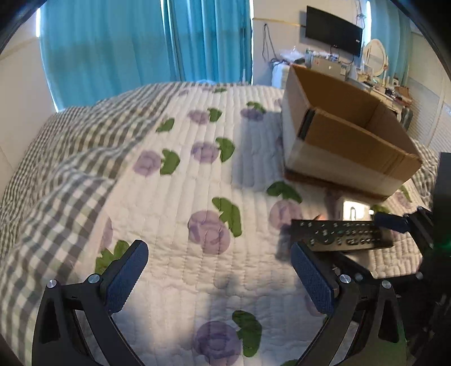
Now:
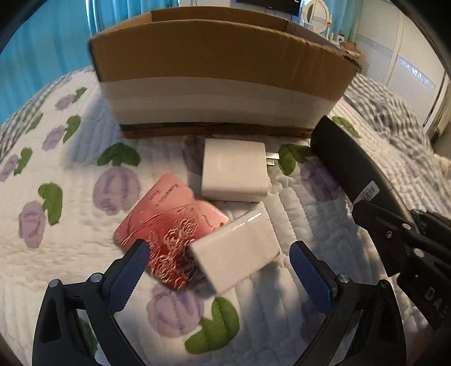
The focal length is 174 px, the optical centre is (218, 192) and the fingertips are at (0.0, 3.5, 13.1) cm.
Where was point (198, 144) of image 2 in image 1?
[330, 195]
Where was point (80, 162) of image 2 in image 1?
[248, 187]
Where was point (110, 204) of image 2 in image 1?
[284, 227]
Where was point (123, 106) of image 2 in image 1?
[302, 160]
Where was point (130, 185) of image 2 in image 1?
[297, 217]
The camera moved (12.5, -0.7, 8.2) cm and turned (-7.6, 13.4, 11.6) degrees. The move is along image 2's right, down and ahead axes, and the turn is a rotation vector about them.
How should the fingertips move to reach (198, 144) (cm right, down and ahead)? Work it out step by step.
Same point in image 1: (330, 195)
Lens distortion: too large to triangulate
Estimated depth ≈ 16.2 cm
Right of the camera ≈ -2.0 cm
Down from the camera ≈ -4.7 cm
Offset = (right, down, depth) - fingertips = (-2.0, -4.7, 16.2) - (0.0, 3.5, 13.1) = (-2.0, -8.2, 3.1) cm
If I closed now, would that point be between the fingertips? no
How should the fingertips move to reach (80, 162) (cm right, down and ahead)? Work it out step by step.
Same point in image 1: (248, 187)
Lens distortion: too large to triangulate
Estimated depth ≈ 13.5 cm
Right of the camera ≈ -14.2 cm
Down from the camera ≈ -3.1 cm
Offset = (right, down, depth) - fingertips = (-14.2, -3.1, 13.5) - (0.0, 3.5, 13.1) = (-14.2, -6.6, 0.4) cm
If I closed now, would that point be between the fingertips? no
